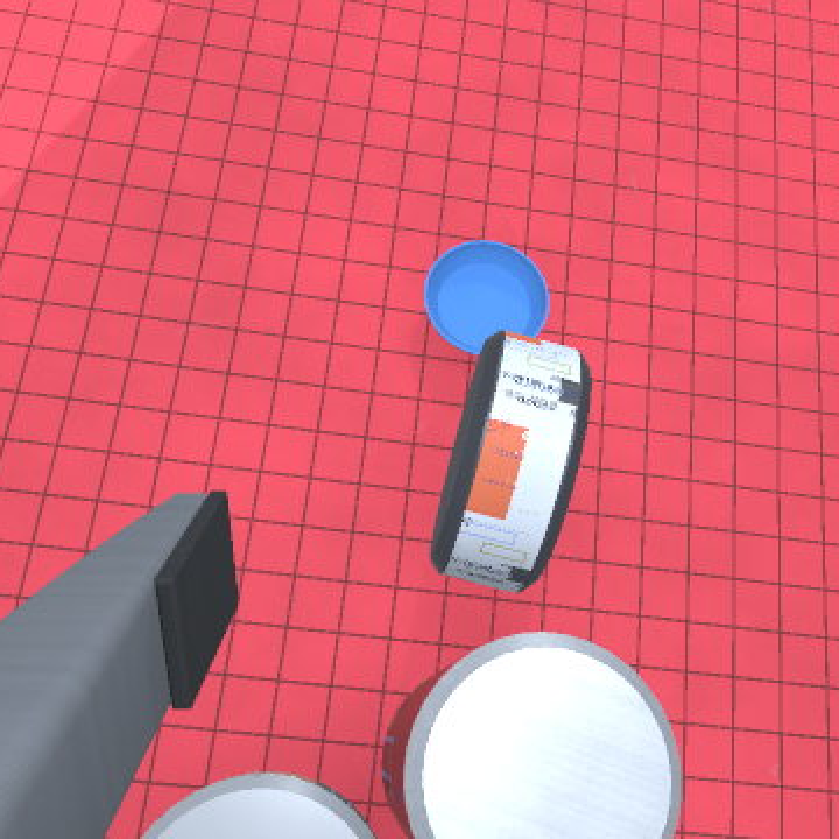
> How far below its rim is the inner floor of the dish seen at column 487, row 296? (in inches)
0.3
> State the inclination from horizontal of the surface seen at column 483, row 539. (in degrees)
54
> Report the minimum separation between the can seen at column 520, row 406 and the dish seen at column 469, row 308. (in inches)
0.7
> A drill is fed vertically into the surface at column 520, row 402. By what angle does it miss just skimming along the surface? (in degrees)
82
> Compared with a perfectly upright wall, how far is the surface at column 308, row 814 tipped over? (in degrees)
89
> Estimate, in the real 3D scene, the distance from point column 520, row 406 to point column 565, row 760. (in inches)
4.2
